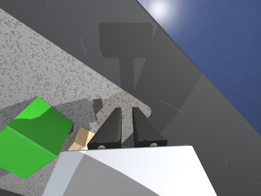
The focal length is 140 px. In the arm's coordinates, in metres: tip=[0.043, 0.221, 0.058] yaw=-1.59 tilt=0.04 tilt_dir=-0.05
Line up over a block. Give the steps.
Block: at (80, 140)
Spot straight below the gripper: (126, 90)
Error right in the picture: about -0.064 m
Error up in the picture: about -0.060 m
Picture right, in the arm's axes = (cos(yaw), sin(yaw)) = (cos(-1.59), sin(-1.59)) = (-0.019, -1.000)
Picture up, in the arm's axes = (-sin(yaw), cos(yaw)) = (1.000, -0.019)
Move = error right * picture right + error up * picture up = -0.064 * (-0.019, -1.000) + (-0.060) * (1.000, -0.019) = (-0.059, 0.065) m
New position = tip + move = (0.043, 0.221) + (-0.059, 0.065) = (-0.016, 0.286) m
Length of the move = sqrt((-0.059)^2 + 0.065^2) = 0.088 m
Lined up before the move (within 0.02 m)? 0.088 >= 0.02, so no
